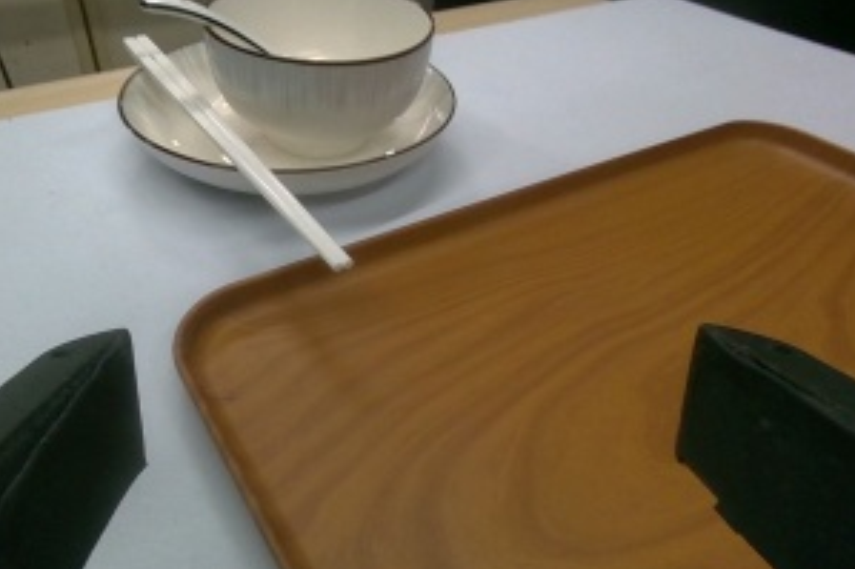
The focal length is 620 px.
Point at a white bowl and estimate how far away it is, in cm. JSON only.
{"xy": [321, 92], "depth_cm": 27.6}
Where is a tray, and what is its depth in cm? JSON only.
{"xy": [438, 390], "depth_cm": 21.9}
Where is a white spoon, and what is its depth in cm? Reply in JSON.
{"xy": [161, 4], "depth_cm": 27.2}
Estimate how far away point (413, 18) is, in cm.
32.0
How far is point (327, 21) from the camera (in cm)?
34.6
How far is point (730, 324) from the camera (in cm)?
25.0
